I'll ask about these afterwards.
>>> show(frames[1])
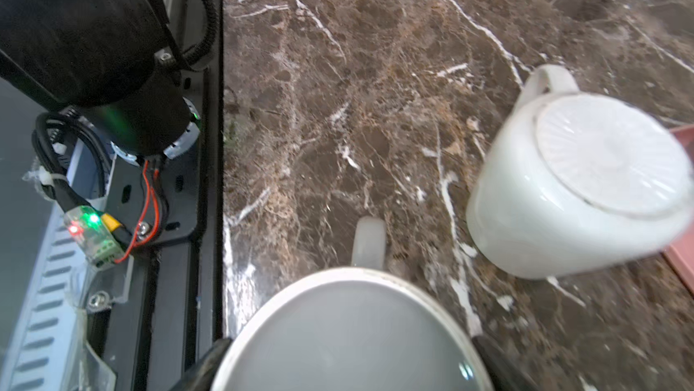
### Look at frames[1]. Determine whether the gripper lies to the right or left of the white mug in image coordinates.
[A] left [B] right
A

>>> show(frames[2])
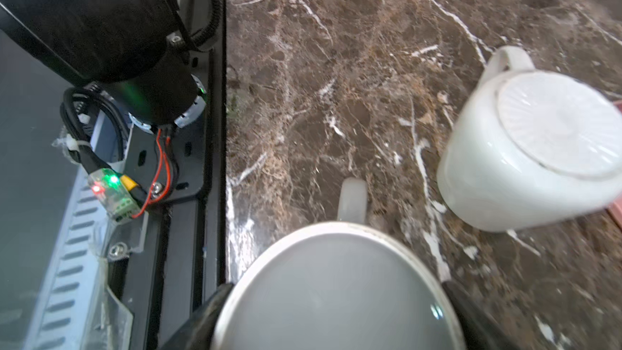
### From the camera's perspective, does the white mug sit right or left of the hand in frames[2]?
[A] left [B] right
B

